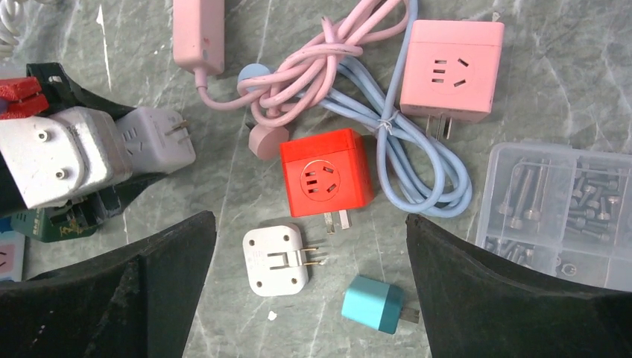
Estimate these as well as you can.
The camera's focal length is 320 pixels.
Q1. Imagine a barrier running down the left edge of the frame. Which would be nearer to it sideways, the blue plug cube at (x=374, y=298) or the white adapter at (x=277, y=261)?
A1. The white adapter.

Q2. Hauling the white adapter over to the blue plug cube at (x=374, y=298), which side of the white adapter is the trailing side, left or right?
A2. Left.

